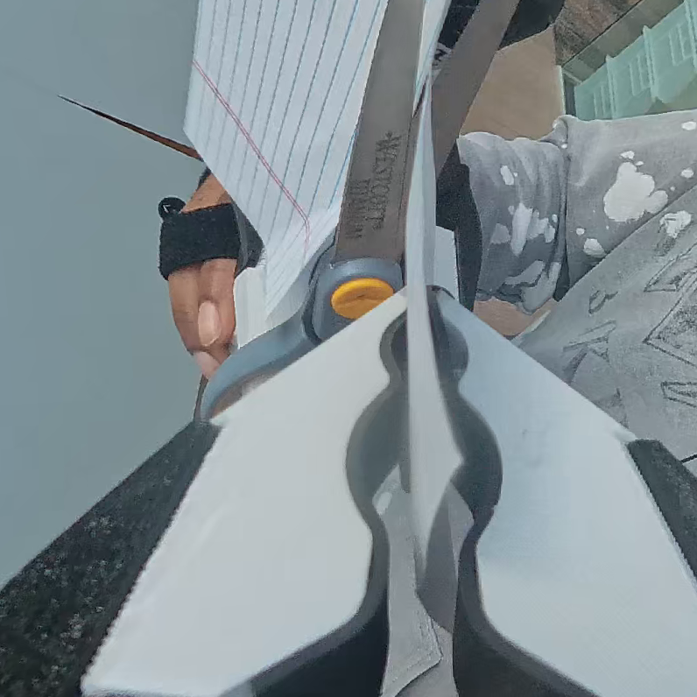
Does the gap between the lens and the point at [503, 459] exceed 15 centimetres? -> No.
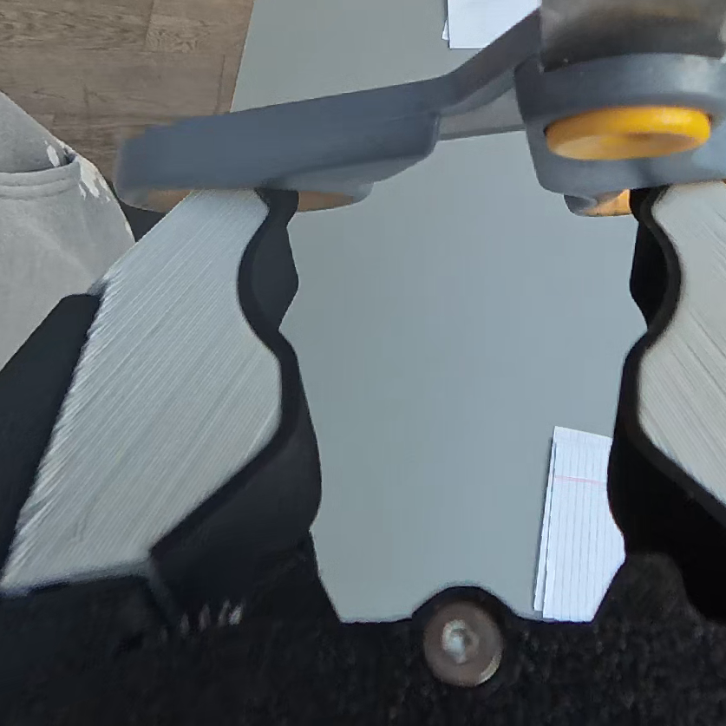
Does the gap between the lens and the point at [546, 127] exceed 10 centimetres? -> No.
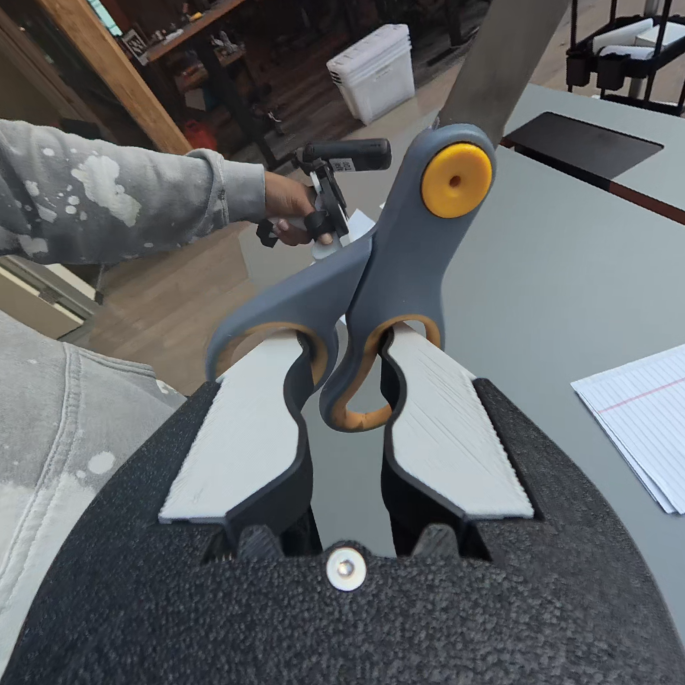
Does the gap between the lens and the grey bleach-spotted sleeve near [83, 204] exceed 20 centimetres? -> Yes.
